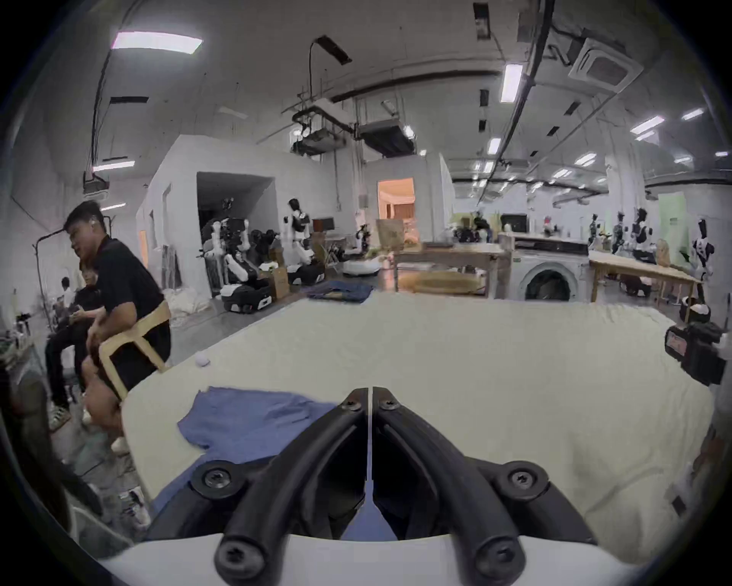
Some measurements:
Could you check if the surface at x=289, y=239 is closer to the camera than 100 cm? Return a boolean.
false
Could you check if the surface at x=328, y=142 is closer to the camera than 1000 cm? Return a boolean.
true
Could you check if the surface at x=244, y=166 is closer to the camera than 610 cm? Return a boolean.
true
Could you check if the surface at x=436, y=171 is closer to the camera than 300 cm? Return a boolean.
false
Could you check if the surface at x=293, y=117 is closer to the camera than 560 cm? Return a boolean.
true
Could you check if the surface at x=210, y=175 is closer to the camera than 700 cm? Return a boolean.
true
